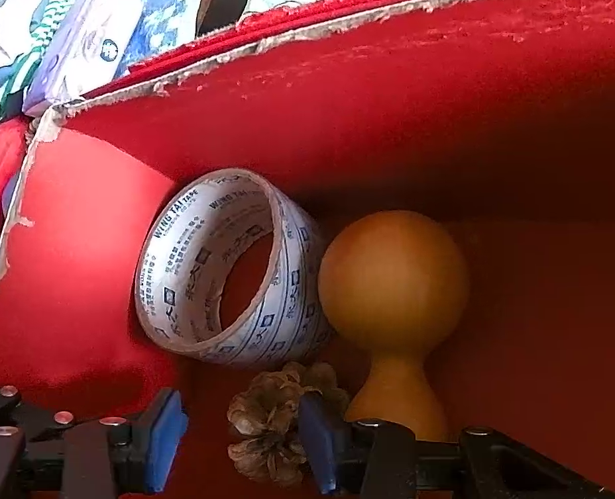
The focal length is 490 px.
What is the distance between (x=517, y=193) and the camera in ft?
0.569

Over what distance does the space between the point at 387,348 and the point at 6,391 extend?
5.63 inches

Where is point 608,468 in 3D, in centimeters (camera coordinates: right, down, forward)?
(11.4, 7.7, 14.5)

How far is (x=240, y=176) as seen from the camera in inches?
8.26

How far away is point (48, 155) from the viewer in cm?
18.0

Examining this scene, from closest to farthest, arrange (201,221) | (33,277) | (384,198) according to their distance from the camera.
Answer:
(33,277) → (384,198) → (201,221)

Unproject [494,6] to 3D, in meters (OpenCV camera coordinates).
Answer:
(0.042, -0.053, 0.094)

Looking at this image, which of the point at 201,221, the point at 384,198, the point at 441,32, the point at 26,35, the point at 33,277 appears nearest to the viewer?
the point at 441,32

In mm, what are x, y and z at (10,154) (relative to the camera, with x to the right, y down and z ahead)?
(-325, -112, 472)

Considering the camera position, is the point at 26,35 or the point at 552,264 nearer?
the point at 552,264

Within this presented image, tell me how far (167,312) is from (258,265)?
0.194ft

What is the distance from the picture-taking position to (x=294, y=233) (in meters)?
0.191

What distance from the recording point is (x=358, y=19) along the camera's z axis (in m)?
0.108

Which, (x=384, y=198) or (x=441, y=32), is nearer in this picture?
(x=441, y=32)

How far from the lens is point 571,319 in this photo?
0.569 feet

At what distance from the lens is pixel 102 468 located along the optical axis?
0.070m

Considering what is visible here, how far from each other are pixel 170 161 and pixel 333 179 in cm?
7.5

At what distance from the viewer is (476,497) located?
0.221 ft

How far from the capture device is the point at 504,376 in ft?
0.588

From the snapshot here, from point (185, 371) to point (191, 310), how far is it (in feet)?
0.116

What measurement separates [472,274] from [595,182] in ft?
0.226

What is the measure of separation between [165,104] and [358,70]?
7.2 cm

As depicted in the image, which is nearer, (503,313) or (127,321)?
(503,313)
